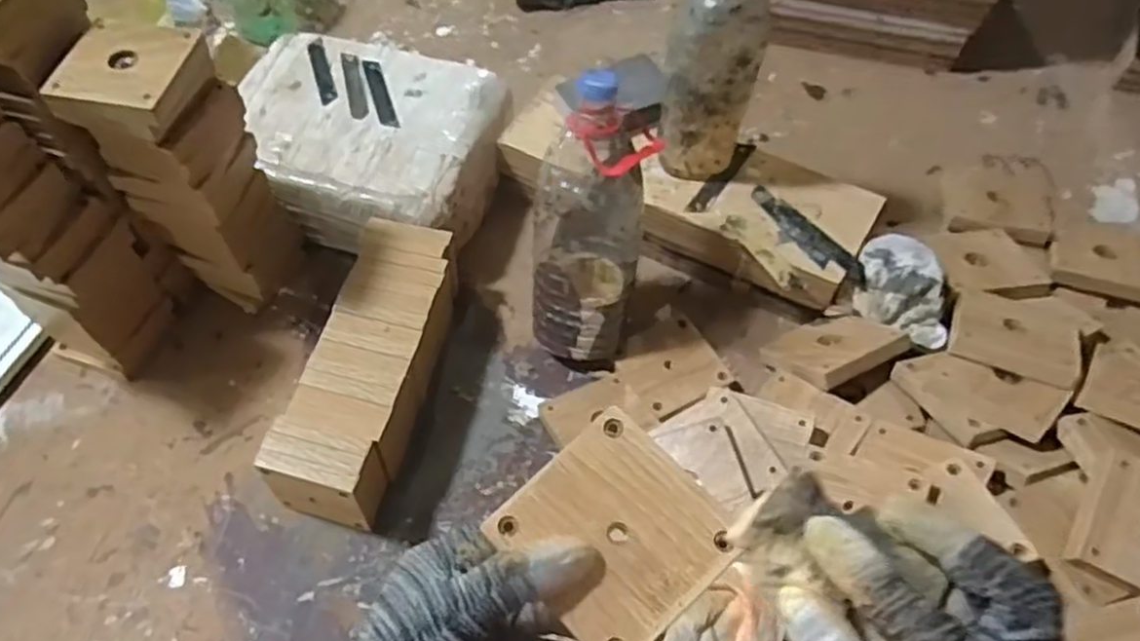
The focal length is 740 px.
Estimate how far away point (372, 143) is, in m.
0.702
